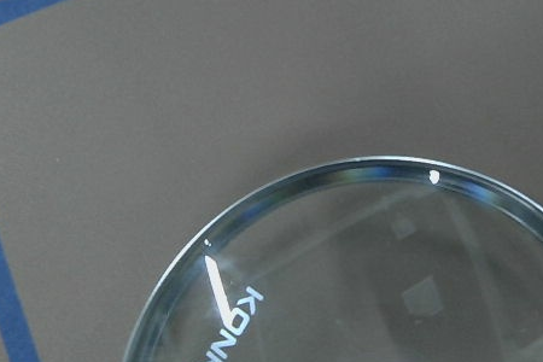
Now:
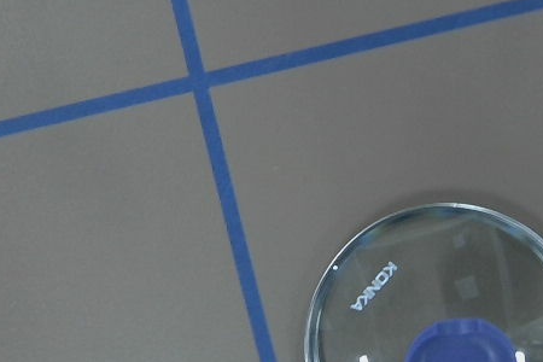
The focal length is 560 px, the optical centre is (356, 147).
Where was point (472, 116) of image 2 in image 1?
[364, 28]
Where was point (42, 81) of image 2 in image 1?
out of view
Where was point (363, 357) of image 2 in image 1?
out of view
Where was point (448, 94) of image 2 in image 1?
[320, 2]
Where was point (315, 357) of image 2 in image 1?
out of view
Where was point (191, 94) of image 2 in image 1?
out of view
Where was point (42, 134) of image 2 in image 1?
out of view
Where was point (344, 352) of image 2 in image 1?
out of view
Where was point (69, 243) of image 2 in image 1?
out of view
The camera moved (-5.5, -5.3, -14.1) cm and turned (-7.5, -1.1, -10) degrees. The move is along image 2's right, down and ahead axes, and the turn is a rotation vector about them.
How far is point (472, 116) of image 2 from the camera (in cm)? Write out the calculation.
Same point in image 1: (364, 28)
Lens distortion: small
Without the rotation = (364, 28) rotated by (7.5, 1.1, 10) degrees = (403, -47)
Disparity in y = -47 - 116 = -163 px
Pixels from centre = -47 - 147 = -194 px
Depth = (focal length × move down - pixels from centre × move ahead) / disparity = (560 × (-5.3) - (-194) × (-14.1)) / (-163) = (-2968 - 2735.4) / (-163) = -5703.4 / (-163) = 35.0 cm
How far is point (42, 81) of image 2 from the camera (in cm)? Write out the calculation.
Same point in image 1: out of view, so can't triangulate
Depth by eye ≈ 35.1 cm
